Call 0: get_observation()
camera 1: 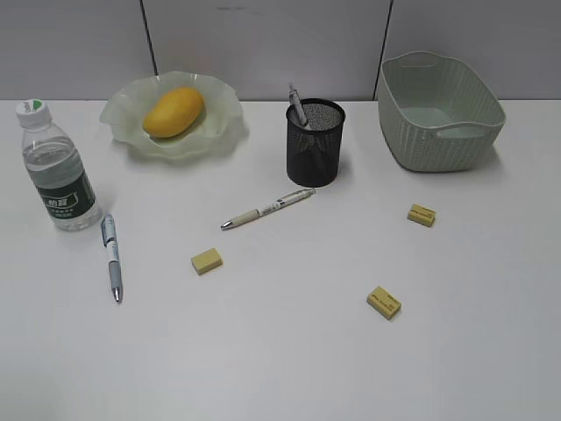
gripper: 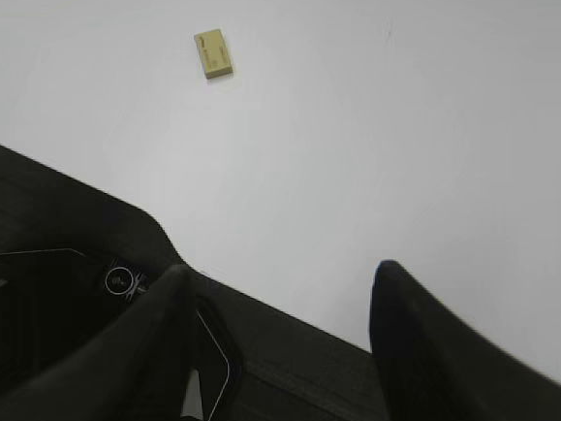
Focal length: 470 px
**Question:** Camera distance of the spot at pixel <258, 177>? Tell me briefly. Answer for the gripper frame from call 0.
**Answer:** Depth: 14.1 inches.

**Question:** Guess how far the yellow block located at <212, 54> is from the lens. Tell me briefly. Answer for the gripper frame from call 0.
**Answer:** That's 14.2 inches.

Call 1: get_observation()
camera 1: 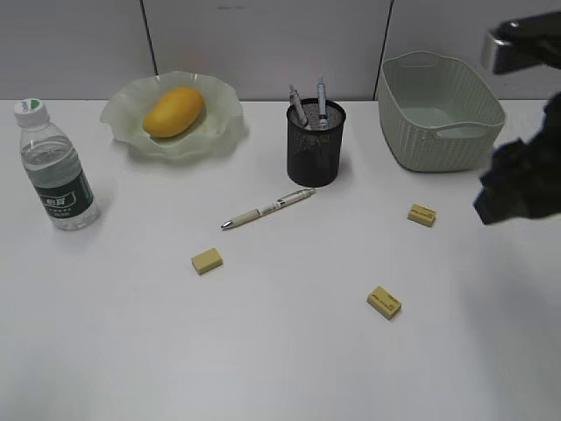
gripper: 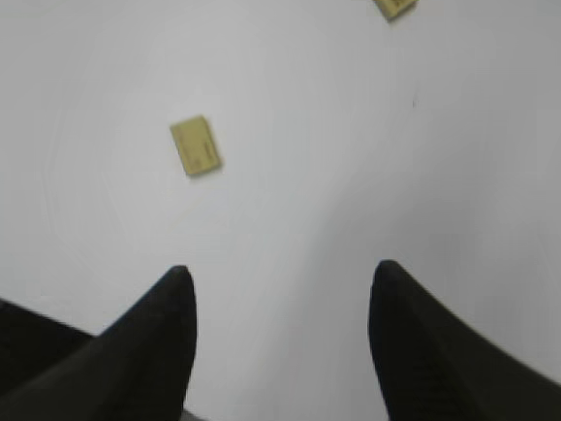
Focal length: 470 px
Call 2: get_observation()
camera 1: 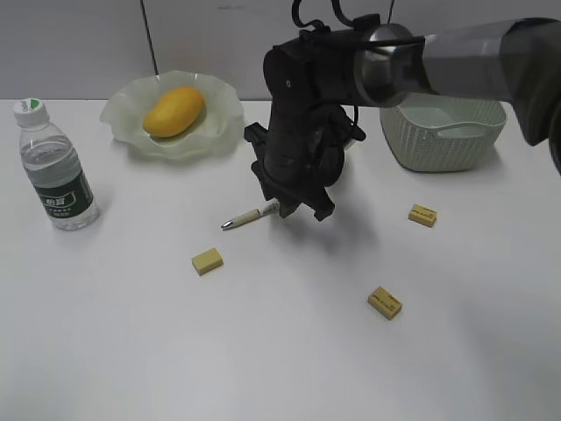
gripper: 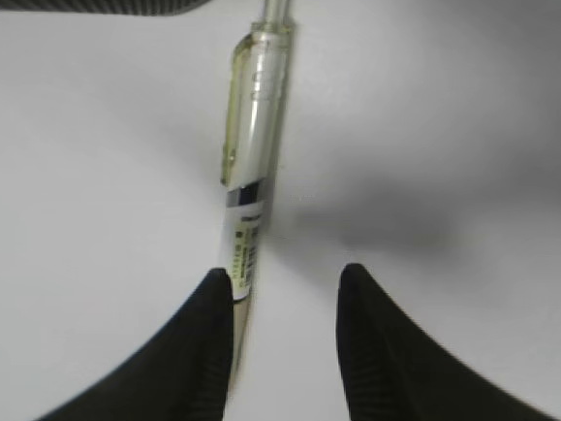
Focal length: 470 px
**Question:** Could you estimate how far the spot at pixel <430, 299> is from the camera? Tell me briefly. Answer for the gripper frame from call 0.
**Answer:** It's about 3.9 inches away.

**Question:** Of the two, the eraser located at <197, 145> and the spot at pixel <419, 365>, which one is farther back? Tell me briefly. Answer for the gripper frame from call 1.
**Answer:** The eraser located at <197, 145> is further away.

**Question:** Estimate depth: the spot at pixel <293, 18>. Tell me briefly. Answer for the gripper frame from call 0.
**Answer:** Somewhere near 14.8 inches.

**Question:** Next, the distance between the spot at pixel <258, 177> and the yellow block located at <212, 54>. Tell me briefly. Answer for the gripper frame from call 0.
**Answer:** Approximately 3.9 inches.

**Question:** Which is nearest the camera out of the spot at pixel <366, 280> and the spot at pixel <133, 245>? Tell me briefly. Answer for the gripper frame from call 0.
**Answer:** Going with the spot at pixel <366, 280>.

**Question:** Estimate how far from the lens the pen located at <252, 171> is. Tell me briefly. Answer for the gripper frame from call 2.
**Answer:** Around 5.2 inches.

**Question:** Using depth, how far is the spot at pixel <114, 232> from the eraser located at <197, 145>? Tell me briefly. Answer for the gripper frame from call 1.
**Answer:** approx 2.9 inches

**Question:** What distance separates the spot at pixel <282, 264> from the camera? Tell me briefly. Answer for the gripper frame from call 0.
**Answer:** 13.8 inches.

